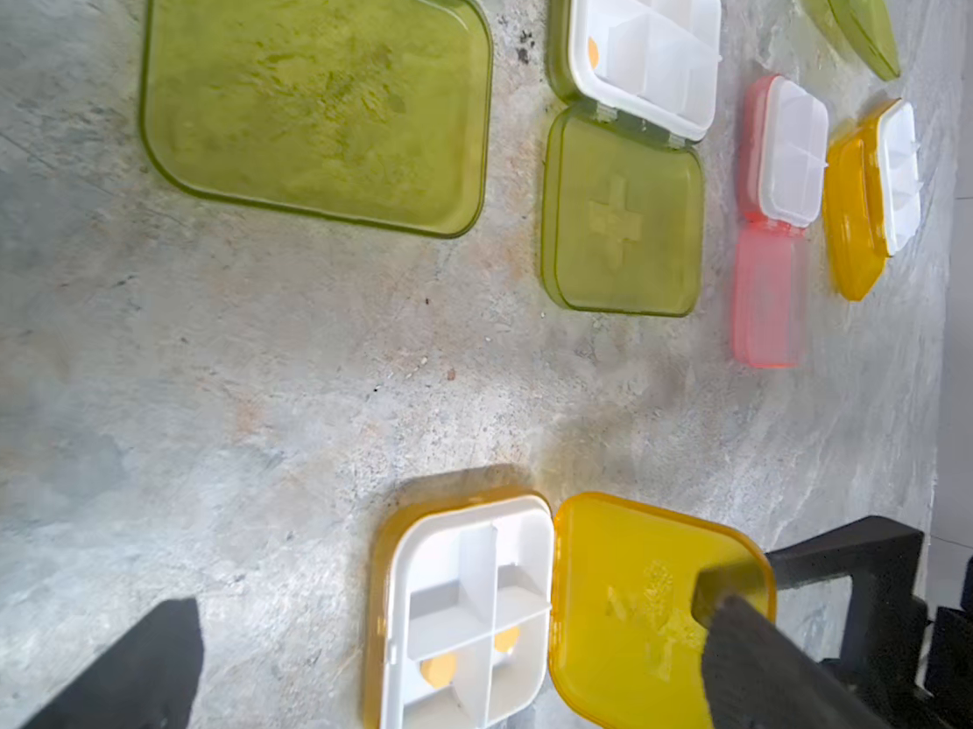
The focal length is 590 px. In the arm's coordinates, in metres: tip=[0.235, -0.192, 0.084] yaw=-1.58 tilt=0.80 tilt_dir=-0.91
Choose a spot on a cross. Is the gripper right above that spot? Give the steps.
Cross: at (612, 220)
Spot straight below the gripper: (277, 496)
Error right in the picture ≈ 0.131 m
Error up in the picture ≈ 0.072 m
Picture right, in the arm's axes = (cos(yaw), sin(yaw)) = (cos(-1.58), sin(-1.58)) = (-0.009, -1.000)
Picture up, in the arm's axes = (-sin(yaw), cos(yaw)) = (1.000, -0.009)
Move = error right * picture right + error up * picture up = 0.131 * (-0.009, -1.000) + 0.072 * (1.000, -0.009) = (0.071, -0.132) m
New position = tip + move = (0.235, -0.192) + (0.071, -0.132) = (0.306, -0.324) m
Distance to move = sqrt(0.071^2 + (-0.132)^2) = 0.150 m
Lined up (within 0.02 m)? 0.150 >= 0.02, so no
